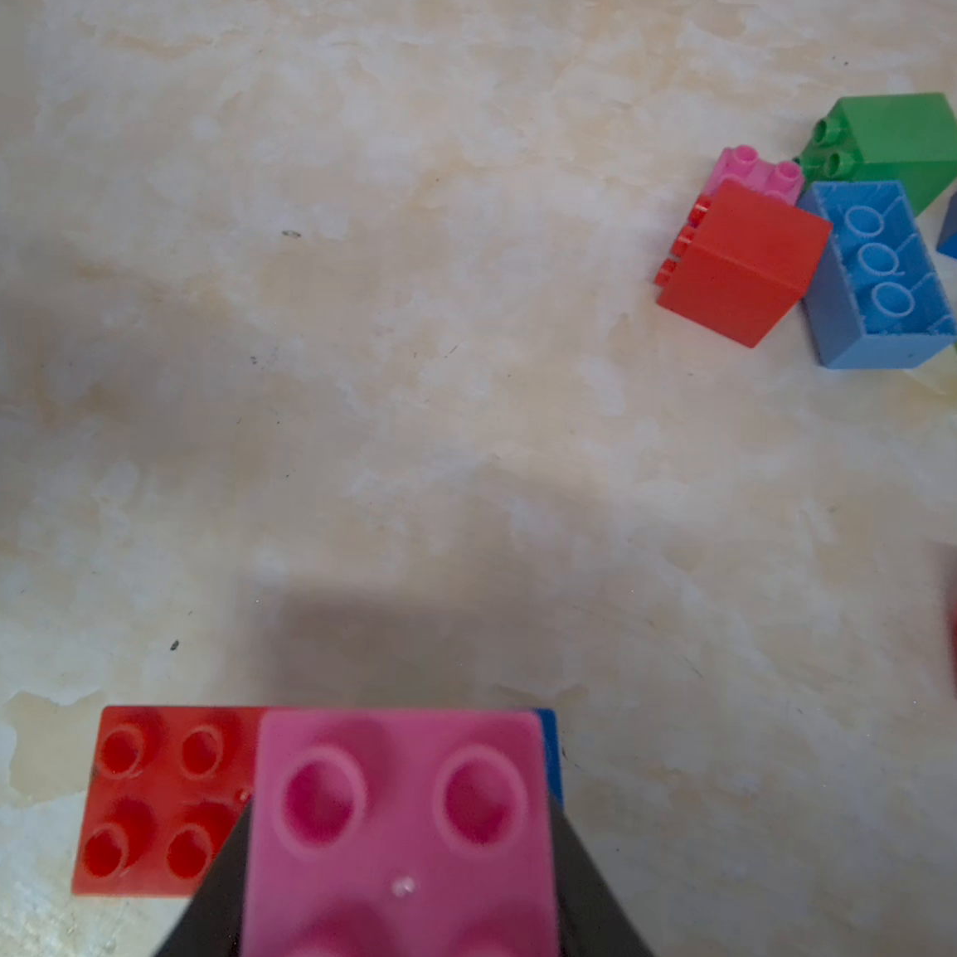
<question>how far is the pink brick at <398, 844> away from the gripper tips
Reply in plain English.</question>
<answer>The Euclidean distance from the gripper fingertips to the pink brick at <398, 844> is 0.039 meters.</answer>
